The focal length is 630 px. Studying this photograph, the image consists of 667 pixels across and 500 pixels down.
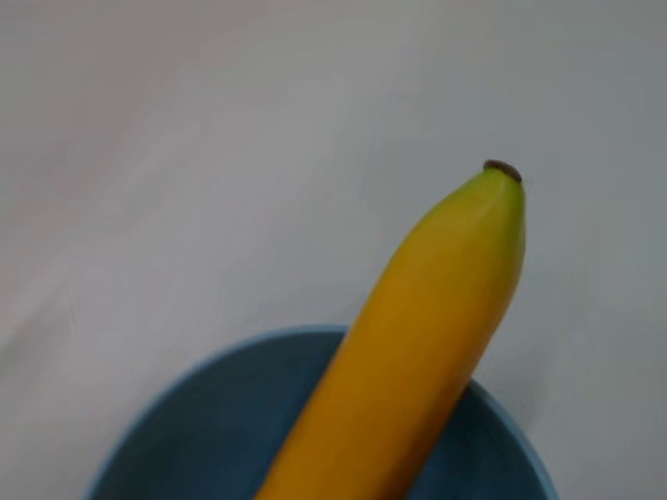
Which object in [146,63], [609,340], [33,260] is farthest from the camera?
[146,63]

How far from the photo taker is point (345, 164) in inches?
14.41

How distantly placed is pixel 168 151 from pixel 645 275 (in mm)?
287

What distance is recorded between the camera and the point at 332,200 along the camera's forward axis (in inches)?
13.83

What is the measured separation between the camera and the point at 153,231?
368 millimetres

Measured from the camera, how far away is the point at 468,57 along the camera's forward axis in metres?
0.397

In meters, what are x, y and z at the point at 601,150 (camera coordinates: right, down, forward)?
(0.135, -0.052, 0.329)

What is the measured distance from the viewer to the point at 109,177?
0.407 m

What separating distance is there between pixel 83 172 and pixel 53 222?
0.042 m

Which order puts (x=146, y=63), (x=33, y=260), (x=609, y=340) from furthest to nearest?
(x=146, y=63), (x=33, y=260), (x=609, y=340)

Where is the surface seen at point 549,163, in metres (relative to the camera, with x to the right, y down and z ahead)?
(0.109, -0.046, 0.332)

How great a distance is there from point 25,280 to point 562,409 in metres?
0.296

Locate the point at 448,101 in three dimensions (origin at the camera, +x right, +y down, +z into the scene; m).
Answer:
(0.064, -0.090, 0.377)

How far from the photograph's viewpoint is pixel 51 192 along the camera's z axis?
1.348 feet

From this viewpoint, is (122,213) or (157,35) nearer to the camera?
(122,213)

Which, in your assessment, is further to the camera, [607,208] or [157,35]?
[157,35]

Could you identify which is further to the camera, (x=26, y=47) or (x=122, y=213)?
(x=26, y=47)

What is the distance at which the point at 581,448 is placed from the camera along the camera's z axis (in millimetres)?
244

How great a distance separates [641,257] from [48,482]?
285 millimetres

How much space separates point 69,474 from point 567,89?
12.77 inches

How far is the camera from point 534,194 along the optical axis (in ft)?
1.057

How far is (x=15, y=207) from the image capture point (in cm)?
41.0
